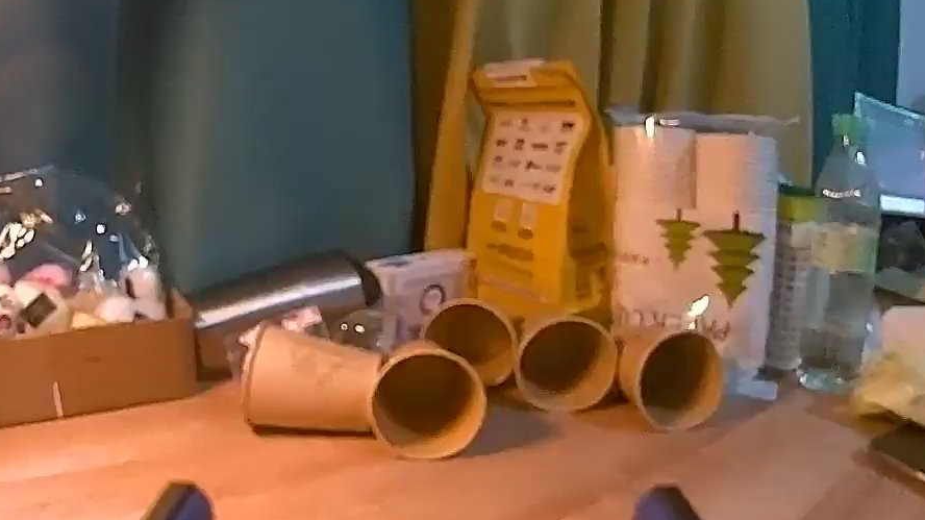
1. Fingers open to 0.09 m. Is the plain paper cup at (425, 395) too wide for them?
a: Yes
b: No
b
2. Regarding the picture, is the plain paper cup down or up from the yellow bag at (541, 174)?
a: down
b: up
a
